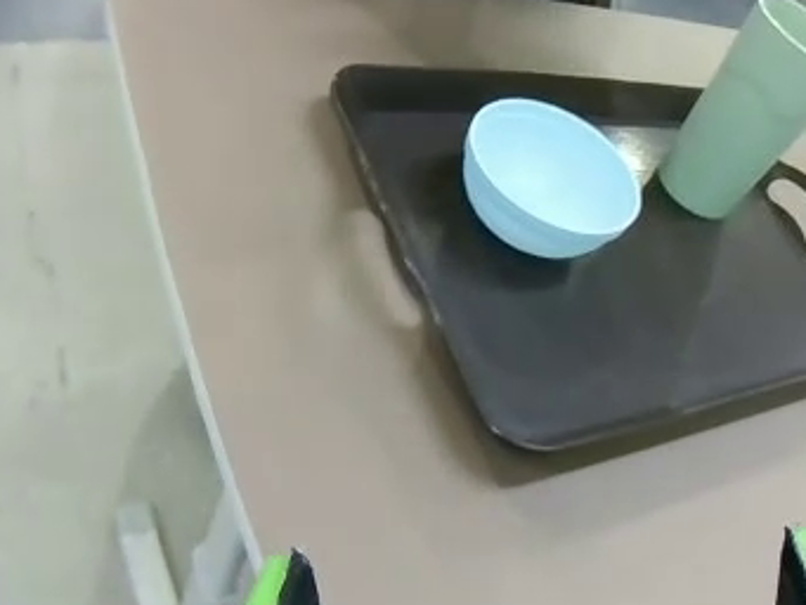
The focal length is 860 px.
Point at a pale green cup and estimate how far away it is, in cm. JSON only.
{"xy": [790, 62], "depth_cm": 52.6}
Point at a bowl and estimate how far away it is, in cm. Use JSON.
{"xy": [516, 145], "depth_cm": 55.1}
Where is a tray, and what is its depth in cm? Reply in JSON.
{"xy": [696, 320], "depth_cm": 57.5}
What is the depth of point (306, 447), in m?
0.394
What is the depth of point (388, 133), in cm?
56.3
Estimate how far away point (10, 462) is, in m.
1.060
